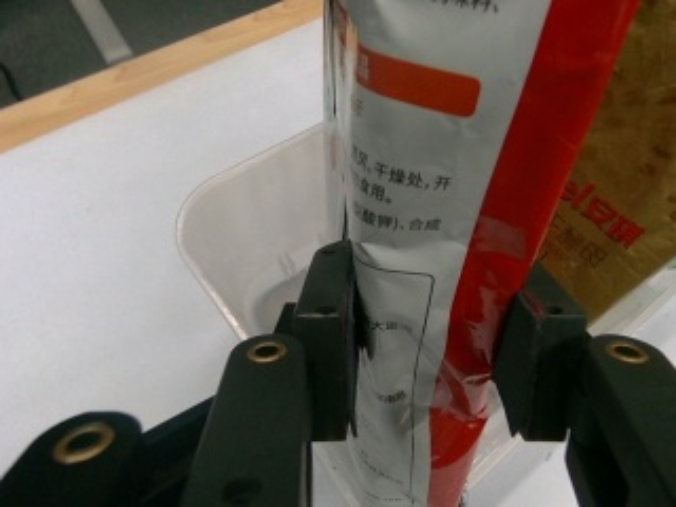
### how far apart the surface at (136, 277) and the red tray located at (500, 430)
I don't see the red tray anywhere in the frame.

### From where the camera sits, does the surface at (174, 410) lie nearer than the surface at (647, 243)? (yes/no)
No

